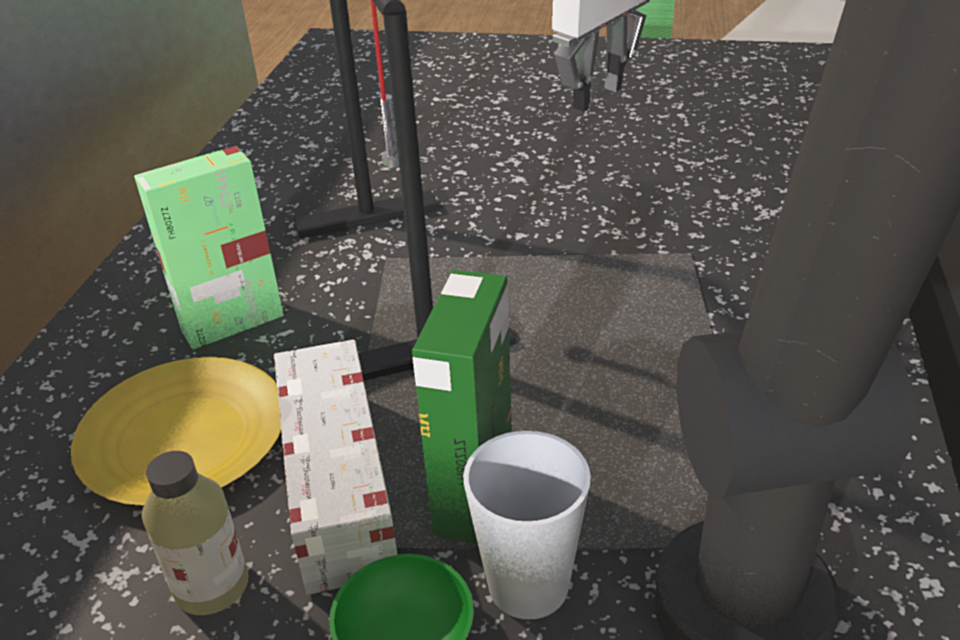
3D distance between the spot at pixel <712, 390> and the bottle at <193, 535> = 34.3 centimeters
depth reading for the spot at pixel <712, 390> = 48.5 centimeters
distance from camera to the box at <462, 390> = 59.2 centimeters
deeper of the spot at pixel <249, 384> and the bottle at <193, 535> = the spot at pixel <249, 384>
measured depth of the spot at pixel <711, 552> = 56.8 centimeters
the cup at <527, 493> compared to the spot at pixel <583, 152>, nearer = the cup at <527, 493>
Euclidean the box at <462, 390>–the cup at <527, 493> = 10.2 centimeters
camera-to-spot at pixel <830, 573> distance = 61.2 centimeters
